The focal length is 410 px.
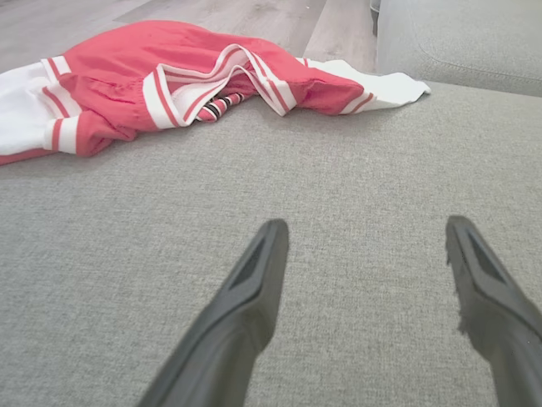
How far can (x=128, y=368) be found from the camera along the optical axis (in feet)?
0.621

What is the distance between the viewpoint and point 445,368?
0.176m

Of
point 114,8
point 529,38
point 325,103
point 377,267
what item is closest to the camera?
point 377,267

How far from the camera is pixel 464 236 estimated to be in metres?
0.088

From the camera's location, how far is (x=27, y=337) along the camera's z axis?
0.666ft

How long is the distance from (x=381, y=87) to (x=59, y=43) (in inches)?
55.01

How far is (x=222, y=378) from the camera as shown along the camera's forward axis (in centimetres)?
7.0

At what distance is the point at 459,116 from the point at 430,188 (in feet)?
0.431

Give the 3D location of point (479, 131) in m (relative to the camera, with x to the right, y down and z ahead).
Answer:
(0.180, -0.063, 0.327)

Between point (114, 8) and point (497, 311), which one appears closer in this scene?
point (497, 311)

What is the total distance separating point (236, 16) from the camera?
1.840m

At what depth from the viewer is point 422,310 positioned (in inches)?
7.75

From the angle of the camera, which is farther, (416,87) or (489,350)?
(416,87)

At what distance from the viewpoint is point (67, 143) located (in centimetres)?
28.7

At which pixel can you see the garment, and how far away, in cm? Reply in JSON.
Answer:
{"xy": [122, 86], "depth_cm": 32.8}

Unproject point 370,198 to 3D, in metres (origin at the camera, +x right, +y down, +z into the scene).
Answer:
(0.064, -0.003, 0.258)

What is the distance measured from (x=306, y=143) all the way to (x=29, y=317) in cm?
19.2

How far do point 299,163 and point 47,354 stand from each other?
0.173 metres
